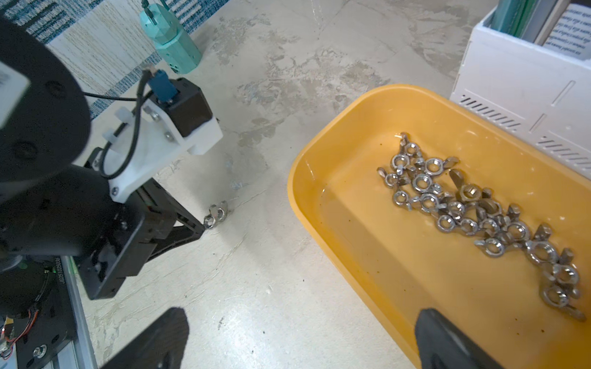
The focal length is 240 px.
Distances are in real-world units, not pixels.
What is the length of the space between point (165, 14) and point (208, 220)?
33.4cm

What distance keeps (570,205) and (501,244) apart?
0.06 meters

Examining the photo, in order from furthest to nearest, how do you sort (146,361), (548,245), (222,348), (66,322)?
(66,322) → (222,348) → (548,245) → (146,361)

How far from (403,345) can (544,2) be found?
0.26 meters

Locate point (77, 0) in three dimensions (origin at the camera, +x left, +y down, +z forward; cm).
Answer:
(39.0, -30.6, 44.6)

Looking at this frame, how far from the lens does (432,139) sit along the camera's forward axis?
0.25 meters

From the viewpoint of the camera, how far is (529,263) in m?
0.21

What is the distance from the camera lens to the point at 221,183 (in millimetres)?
343

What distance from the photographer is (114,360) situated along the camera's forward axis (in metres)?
0.07

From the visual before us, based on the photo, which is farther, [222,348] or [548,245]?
[222,348]

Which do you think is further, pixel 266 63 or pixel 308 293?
pixel 266 63

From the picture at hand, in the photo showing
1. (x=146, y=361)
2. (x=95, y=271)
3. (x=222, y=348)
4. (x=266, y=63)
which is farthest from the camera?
(x=266, y=63)

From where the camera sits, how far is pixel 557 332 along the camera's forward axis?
0.18 metres

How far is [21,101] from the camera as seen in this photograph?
96 millimetres

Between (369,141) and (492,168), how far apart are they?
0.12m

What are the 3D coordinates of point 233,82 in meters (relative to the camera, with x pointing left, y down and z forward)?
(0.107, -0.162, 0.424)

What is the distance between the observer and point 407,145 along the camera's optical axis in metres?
0.27

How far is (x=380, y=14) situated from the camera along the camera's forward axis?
384 millimetres

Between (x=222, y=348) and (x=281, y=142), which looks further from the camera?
(x=281, y=142)

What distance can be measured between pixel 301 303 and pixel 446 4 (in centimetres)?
42.8

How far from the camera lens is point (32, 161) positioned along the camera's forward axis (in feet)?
0.34

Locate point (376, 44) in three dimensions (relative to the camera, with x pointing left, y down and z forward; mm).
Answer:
(-120, -193, 361)

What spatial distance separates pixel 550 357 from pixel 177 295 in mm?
349
